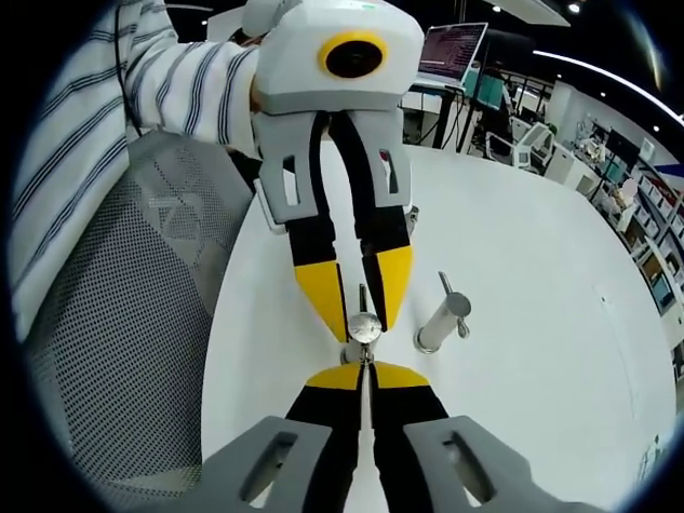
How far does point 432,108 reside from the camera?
4.906ft

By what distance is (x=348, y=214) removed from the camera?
29.1 centimetres

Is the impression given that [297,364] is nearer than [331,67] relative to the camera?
No

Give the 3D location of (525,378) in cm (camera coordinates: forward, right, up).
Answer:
(14.2, 17.3, -11.6)

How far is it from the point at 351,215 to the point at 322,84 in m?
0.211

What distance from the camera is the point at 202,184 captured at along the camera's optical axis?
0.233 m

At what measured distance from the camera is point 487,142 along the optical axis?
61.58 inches

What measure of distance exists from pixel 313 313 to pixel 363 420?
0.099 meters

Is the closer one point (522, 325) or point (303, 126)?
point (303, 126)

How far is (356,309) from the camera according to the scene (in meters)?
0.198

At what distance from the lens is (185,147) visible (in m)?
0.202

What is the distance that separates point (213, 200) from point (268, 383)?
222 mm

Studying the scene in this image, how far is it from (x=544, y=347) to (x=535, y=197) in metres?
0.428

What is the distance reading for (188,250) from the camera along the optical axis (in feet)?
0.673

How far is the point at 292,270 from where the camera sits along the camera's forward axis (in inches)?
8.91

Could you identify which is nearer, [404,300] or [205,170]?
[404,300]

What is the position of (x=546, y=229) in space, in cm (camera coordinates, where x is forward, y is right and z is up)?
(30.8, 39.1, 5.6)

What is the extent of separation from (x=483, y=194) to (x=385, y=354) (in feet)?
1.169

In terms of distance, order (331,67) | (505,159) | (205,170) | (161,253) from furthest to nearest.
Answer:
(505,159), (205,170), (161,253), (331,67)

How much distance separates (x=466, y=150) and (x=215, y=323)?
229.2 centimetres

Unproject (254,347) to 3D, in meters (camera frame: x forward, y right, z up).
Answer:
(0.170, -0.073, -0.074)

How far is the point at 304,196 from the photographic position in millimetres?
105

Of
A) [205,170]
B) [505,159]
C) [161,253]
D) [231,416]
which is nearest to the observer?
[231,416]
